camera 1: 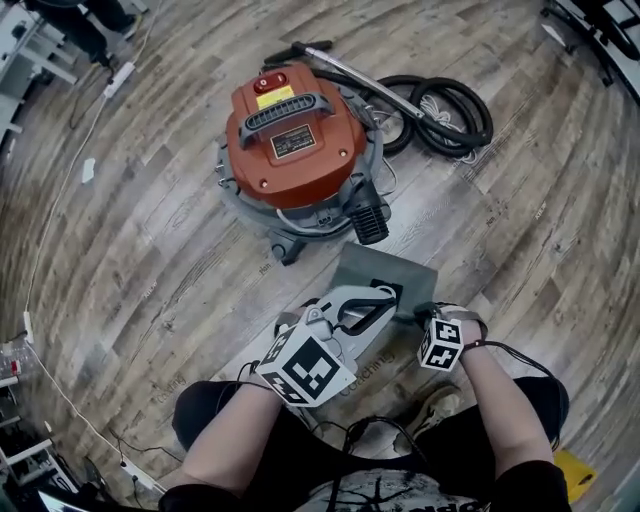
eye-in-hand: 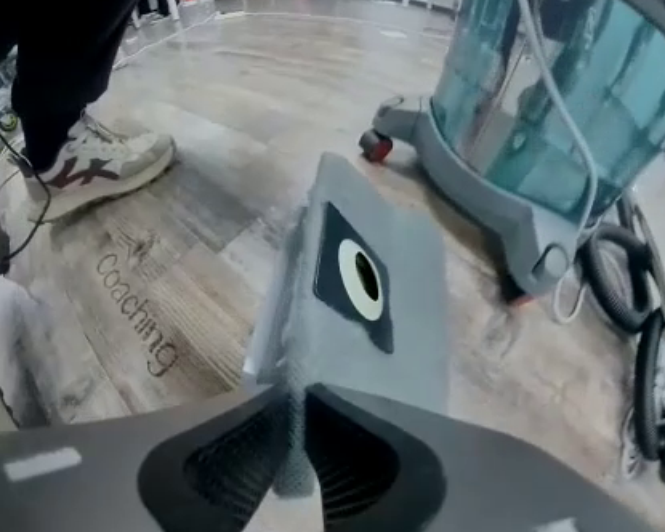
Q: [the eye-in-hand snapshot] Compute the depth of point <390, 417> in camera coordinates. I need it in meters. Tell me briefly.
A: Roughly 0.075 m from the viewpoint.
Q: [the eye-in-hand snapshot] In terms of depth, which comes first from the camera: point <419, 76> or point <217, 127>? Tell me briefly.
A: Point <217, 127>, I think.
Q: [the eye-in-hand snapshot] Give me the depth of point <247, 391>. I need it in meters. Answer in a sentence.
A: Point <247, 391> sits about 0.093 m away.
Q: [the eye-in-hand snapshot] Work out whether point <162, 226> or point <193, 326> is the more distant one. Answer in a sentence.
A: Point <162, 226> is more distant.
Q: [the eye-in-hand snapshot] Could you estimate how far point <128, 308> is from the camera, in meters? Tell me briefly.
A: About 0.237 m from the camera.
